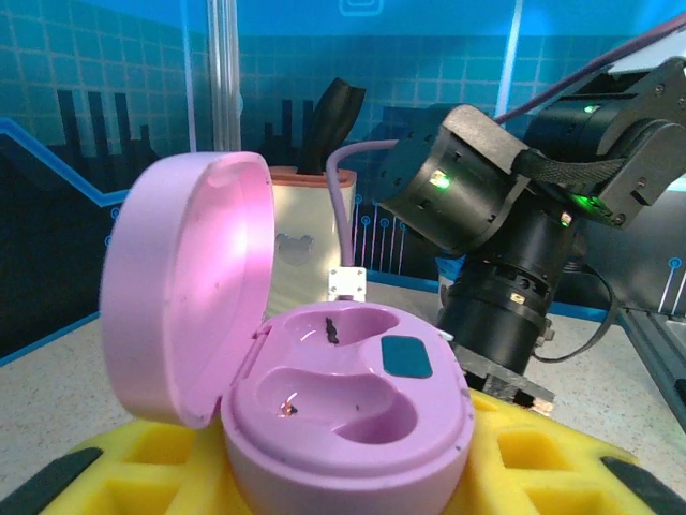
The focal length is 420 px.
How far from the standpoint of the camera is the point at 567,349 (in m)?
0.55

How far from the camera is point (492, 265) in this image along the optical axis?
23.8 centimetres

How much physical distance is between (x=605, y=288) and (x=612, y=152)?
560mm

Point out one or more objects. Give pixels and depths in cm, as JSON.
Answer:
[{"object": "purple charging case", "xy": [348, 413], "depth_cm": 6.7}]

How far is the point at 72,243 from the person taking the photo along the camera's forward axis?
1.859 ft

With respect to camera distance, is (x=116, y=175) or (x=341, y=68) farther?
(x=341, y=68)

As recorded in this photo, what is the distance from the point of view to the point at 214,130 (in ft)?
2.64

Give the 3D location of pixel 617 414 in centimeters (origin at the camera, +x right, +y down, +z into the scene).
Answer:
(28.6, 16.4, 42.9)

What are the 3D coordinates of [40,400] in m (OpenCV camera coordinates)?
(-0.304, 0.144, 0.414)

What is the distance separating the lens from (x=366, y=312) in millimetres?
91

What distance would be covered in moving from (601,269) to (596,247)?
39 mm

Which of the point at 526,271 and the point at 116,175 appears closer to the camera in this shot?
the point at 526,271

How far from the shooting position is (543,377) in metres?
0.49

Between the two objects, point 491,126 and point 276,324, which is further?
point 491,126

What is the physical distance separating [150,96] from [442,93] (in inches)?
18.38

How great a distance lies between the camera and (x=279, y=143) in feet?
2.64

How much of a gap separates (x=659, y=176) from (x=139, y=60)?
675 mm

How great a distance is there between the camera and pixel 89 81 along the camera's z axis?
554mm
